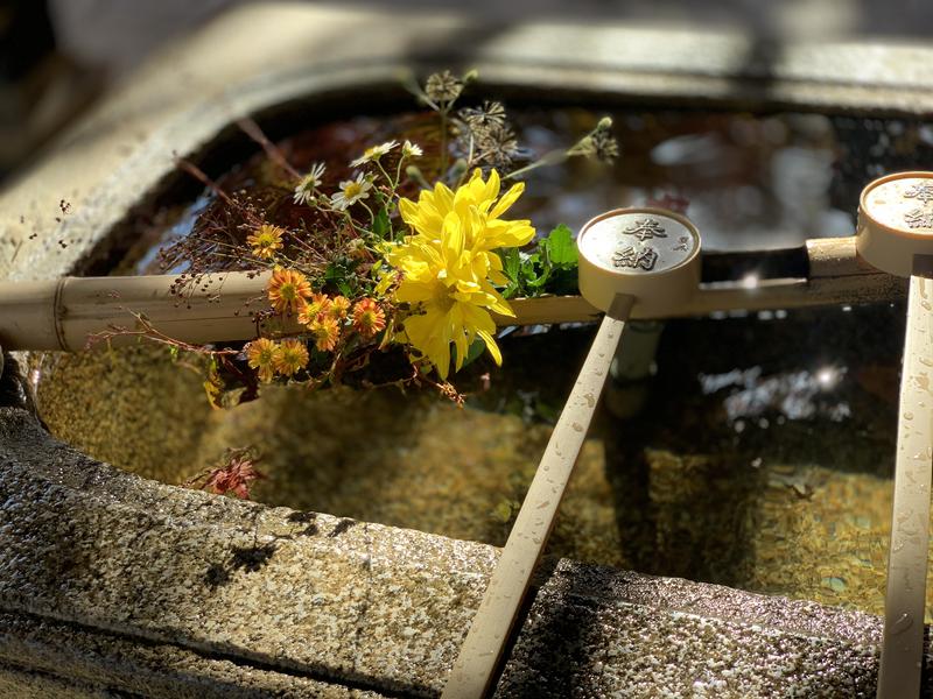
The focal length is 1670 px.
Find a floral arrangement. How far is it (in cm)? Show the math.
Location: (383, 253)
Opposite edges: (162, 340), (617, 152)
Span in pixels = sqrt((617 - 162)^2 + (340 - 152)^2) = 492 px
Real span ≈ 31.0 cm
Depth = focal length * real span / span in pixels = 1670 * 31.0 / 492 = 105.2 cm
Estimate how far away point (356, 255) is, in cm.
103.8
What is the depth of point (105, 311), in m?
1.056
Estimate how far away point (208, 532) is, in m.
0.971
